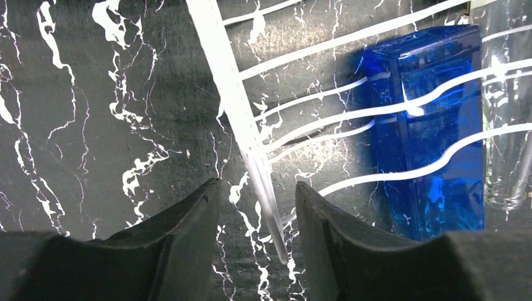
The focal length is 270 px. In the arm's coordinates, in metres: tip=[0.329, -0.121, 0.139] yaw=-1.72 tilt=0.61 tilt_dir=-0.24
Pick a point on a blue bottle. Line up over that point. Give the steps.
Blue bottle: at (433, 125)
Where the gripper would land: (251, 137)
Gap right in the picture ≈ 0.131 m
Gap up in the picture ≈ 0.024 m
Picture right, in the arm's axes = (cos(yaw), sin(yaw)) = (cos(-1.72), sin(-1.72)) = (-0.149, -0.989)
Picture up, in the arm's axes = (-sin(yaw), cos(yaw)) = (0.989, -0.149)
Move = gap right * picture right + gap up * picture up = 0.131 * (-0.149, -0.989) + 0.024 * (0.989, -0.149) = (0.004, -0.133) m
New position = tip + move = (0.329, -0.121) + (0.004, -0.133) = (0.333, -0.254) m
Distance to move = sqrt(0.004^2 + (-0.133)^2) = 0.133 m
Already lined up (within 0.02 m)? 0.133 >= 0.02, so no
